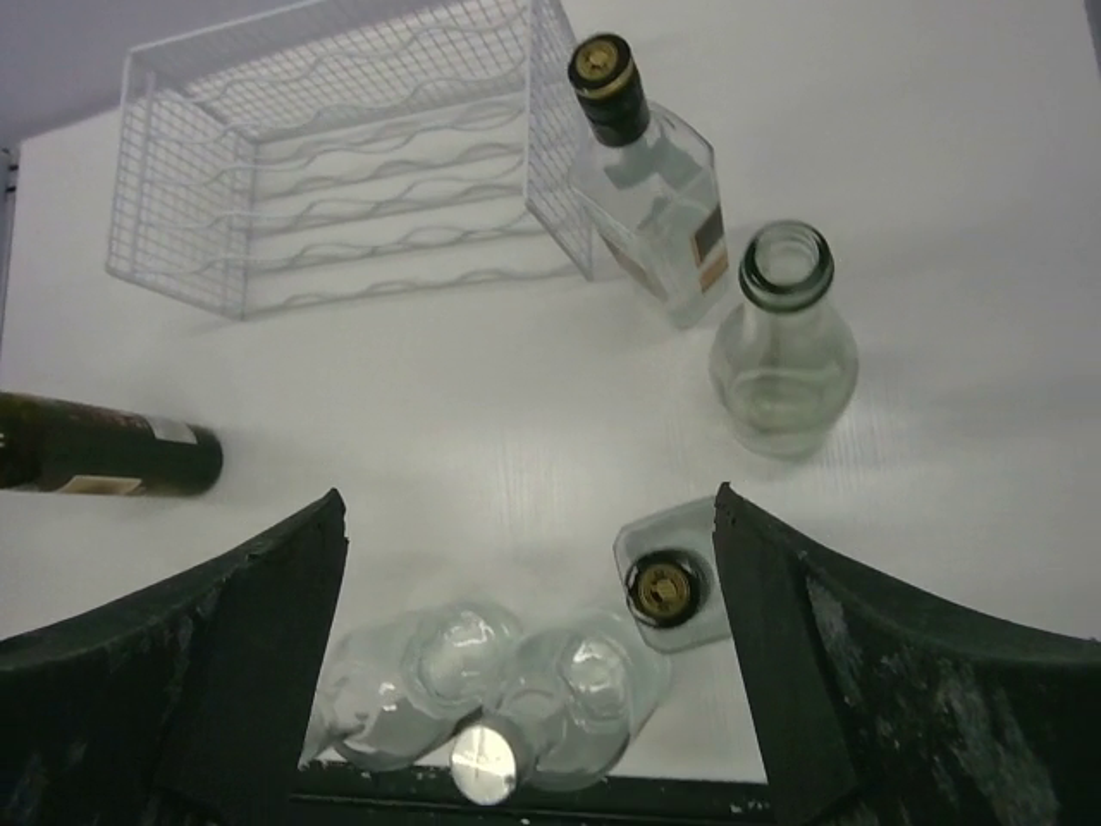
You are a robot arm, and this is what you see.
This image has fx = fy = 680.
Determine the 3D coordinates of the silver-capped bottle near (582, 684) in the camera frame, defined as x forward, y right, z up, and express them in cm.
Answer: 37.0, 1.5, -14.7
